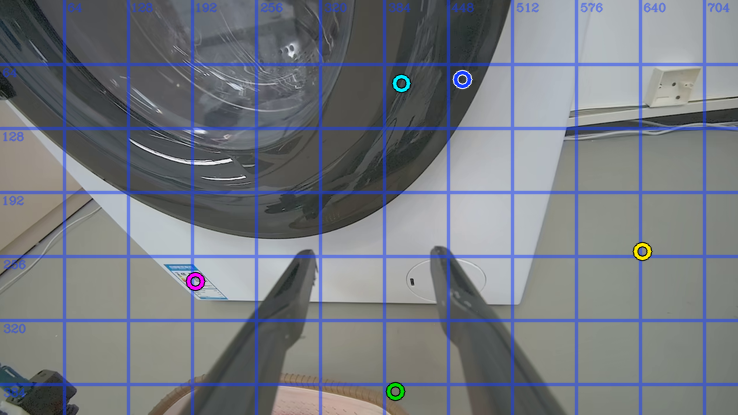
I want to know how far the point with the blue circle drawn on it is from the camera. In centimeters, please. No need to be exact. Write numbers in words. eighteen centimetres
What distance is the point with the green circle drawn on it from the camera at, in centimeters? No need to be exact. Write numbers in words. thirty-seven centimetres
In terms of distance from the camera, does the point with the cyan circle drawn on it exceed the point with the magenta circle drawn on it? no
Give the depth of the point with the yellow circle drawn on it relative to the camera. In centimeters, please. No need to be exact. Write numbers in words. forty-six centimetres
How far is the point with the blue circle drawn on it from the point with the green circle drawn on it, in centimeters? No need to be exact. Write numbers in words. thirty-seven centimetres
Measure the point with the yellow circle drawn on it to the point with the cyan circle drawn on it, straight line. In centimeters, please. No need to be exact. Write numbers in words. fifty-three centimetres
